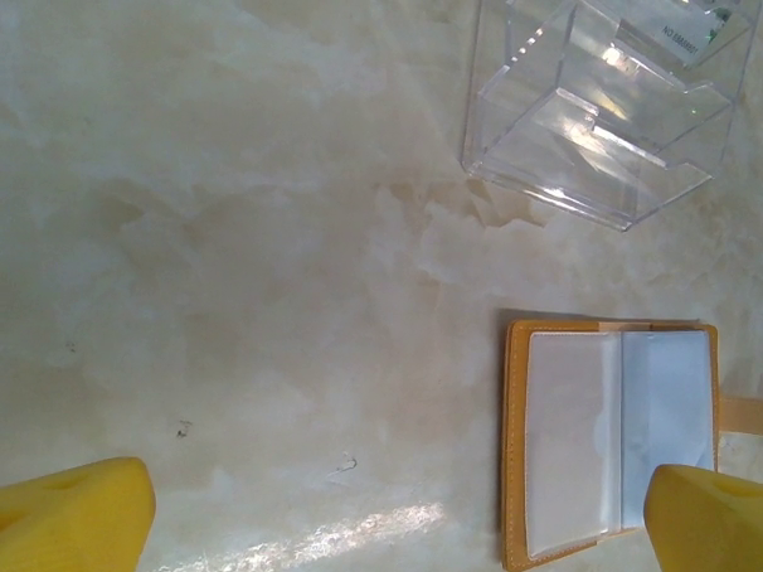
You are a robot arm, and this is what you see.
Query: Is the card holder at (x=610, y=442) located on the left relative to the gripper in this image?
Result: Nope.
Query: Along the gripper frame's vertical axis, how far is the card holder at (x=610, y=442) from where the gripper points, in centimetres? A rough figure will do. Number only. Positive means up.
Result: -9
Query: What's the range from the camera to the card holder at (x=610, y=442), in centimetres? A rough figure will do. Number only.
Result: 23
